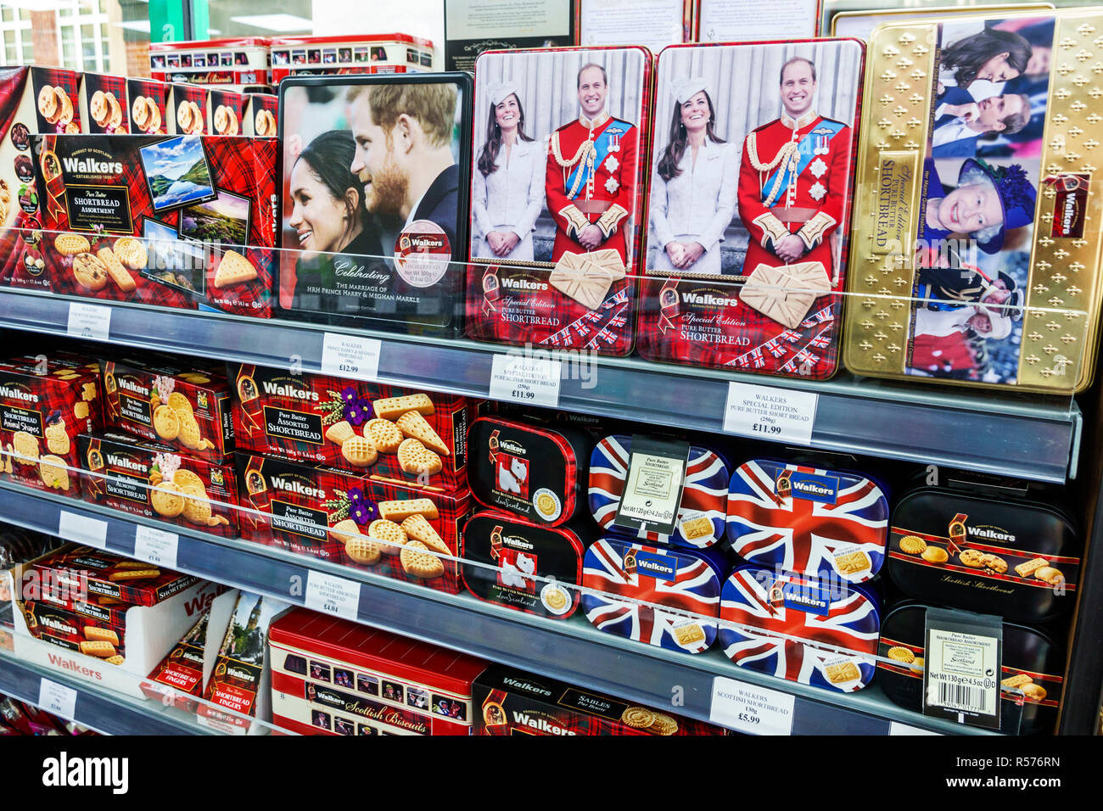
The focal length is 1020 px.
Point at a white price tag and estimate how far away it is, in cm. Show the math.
Pixel: (770, 413)
Edges: (724, 407), (815, 418)
Span in pixels = √((815 - 724)² + (418 - 407)²) = 92 px
True span ≈ 6.4 cm
Depth = focal length × true span / span in pixels = 1020 × 6.4 / 92 = 71.0 cm
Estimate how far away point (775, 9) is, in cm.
81.6
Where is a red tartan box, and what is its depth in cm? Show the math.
Pixel: (157, 220)
Edges: (42, 214), (274, 227)
Span in pixels = √((274 - 42)² + (227 - 214)²) = 232 px
True span ≈ 21.0 cm
Depth = focal length × true span / span in pixels = 1020 × 21.0 / 232 = 92.3 cm
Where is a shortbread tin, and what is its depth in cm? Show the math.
Pixel: (808, 520)
Edges: (728, 500), (886, 539)
Span in pixels = √((886 - 728)² + (539 - 500)²) = 163 px
True span ≈ 11.9 cm
Depth = focal length × true span / span in pixels = 1020 × 11.9 / 163 = 74.5 cm
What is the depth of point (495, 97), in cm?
80.3
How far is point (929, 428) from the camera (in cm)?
66.9
